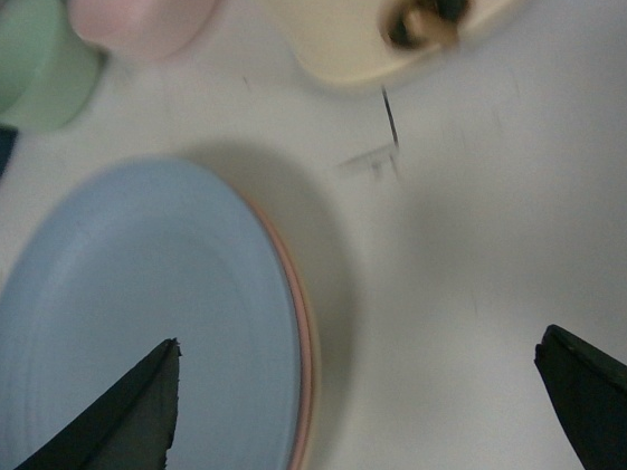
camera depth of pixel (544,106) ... 189 mm
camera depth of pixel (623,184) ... 171 mm
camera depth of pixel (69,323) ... 287 mm
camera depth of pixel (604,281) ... 166 mm
